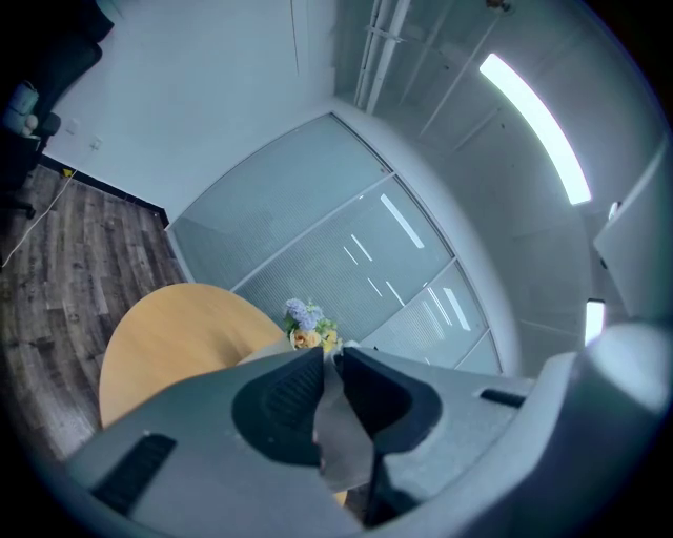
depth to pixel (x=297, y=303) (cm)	40
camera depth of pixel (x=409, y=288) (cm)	141
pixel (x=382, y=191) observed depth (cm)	144
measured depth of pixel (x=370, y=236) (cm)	141
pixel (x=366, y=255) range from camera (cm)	139
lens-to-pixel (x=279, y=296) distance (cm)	133
